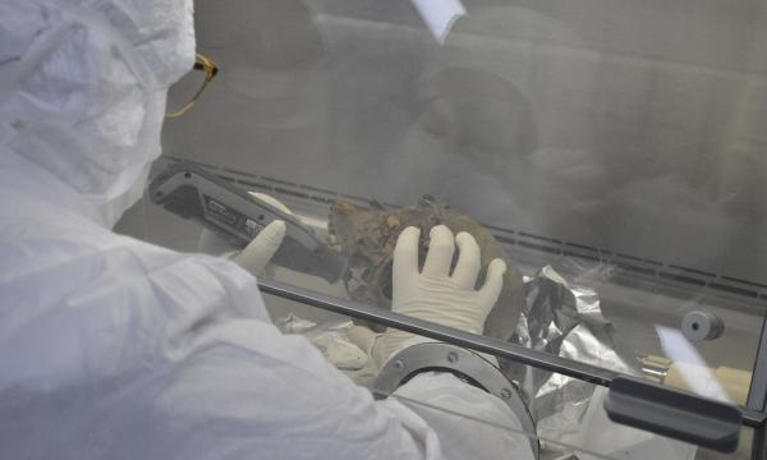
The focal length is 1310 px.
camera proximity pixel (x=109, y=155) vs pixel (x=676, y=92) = pixel (x=109, y=155)
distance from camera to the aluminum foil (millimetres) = 1137
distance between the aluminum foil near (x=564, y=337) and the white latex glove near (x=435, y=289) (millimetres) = 119
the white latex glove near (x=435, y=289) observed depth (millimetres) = 1146
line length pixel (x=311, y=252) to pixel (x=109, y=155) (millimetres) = 273
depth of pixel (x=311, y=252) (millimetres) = 1195
